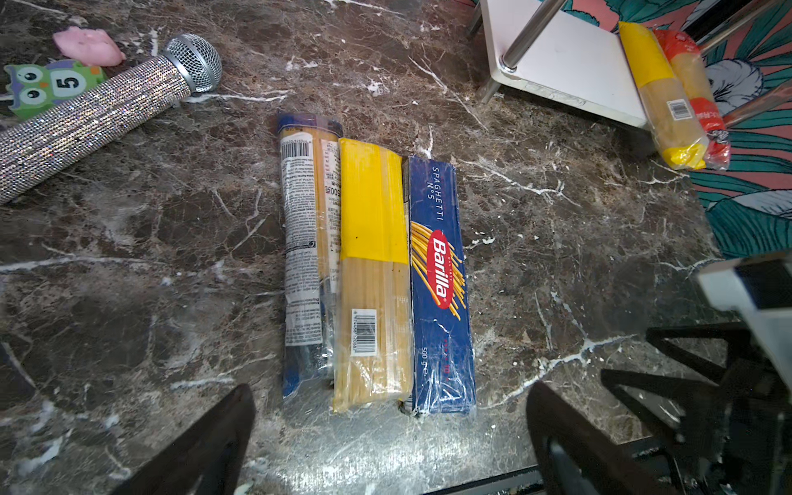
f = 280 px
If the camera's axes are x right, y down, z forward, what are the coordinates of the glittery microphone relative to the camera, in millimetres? (-269, -86, 245)
